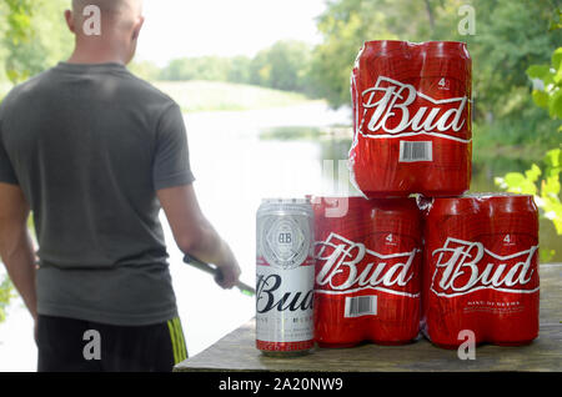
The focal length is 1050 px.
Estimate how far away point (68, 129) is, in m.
1.541
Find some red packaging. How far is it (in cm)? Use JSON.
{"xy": [411, 119], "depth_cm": 117.1}
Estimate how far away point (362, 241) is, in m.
1.154
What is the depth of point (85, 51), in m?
1.595
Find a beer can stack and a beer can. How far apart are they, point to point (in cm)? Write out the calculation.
Beer can stack: pixel (423, 232), depth ~ 118.3 cm
Beer can: pixel (285, 277), depth ~ 111.4 cm
Gap in the image plane ~ 16.3 cm
Depth gap = 118.3 - 111.4 = 6.9 cm
Distance = sqrt(gap in the image plane**2 + depth gap**2) = sqrt(16.3**2 + 6.9**2) = 17.7 cm
